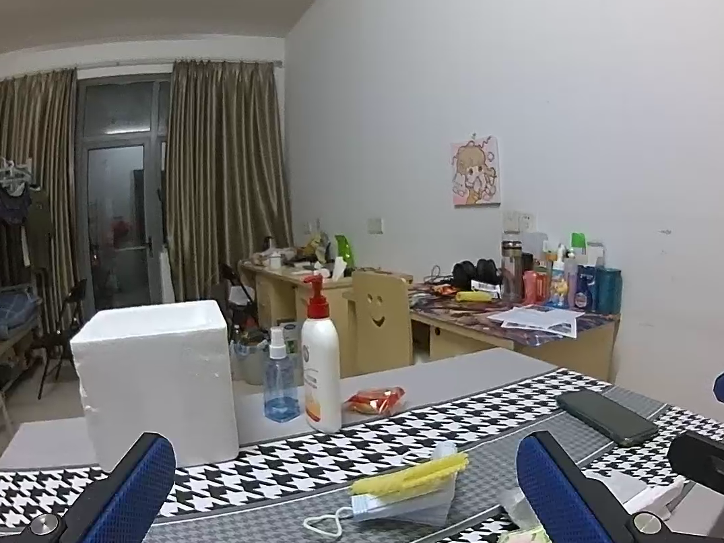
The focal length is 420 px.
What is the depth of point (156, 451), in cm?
9.7
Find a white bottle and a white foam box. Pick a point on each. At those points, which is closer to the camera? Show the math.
White bottle: pixel (320, 354), depth ≈ 49.3 cm
White foam box: pixel (152, 366), depth ≈ 39.0 cm
Comparison: 39.0 < 49.3
Closer: white foam box
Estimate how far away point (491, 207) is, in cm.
164.8
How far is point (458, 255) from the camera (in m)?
1.878
